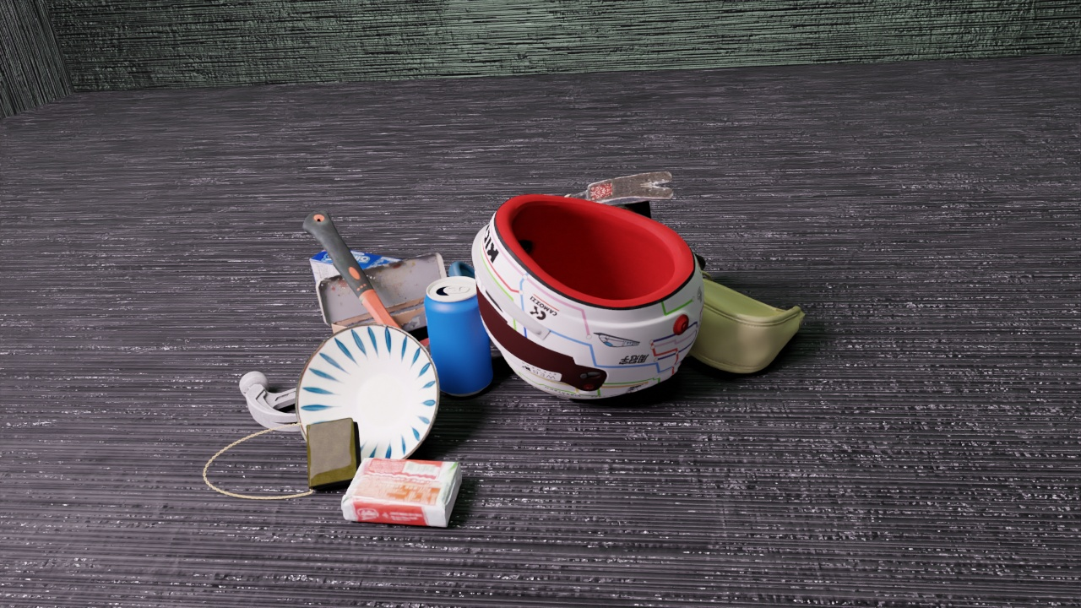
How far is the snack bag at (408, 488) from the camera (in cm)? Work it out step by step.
Edge pixels: (347, 489), (457, 496)
Real size ≈ 12.0 cm
Size in the image = √((457 − 347)² + (496 − 489)²) = 110 px
Focal length ≈ 770 px
Distance from the camera = focal length × real size / size in the image = 770 × 12.0 / 110 = 84.0 cm
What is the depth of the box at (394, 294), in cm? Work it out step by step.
Edge pixels: (318, 304), (446, 272)
Real size ≈ 19.8 cm
Size in the image = √((446 − 318)² + (304 − 272)²) = 132 px
Distance from the camera = focal length × real size / size in the image = 770 × 19.8 / 132 = 115.5 cm
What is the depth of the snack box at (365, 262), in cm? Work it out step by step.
Edge pixels: (314, 282), (399, 259)
Real size ≈ 14.9 cm
Size in the image = √((399 − 314)² + (282 − 259)²) = 88 px
Distance from the camera = focal length × real size / size in the image = 770 × 14.9 / 88 = 130.4 cm
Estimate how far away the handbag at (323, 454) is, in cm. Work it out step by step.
Edge pixels: (201, 474), (360, 452)
Real size ≈ 18.3 cm
Size in the image = √((360 − 201)² + (474 − 452)²) = 161 px
Distance from the camera = focal length × real size / size in the image = 770 × 18.3 / 161 = 87.5 cm
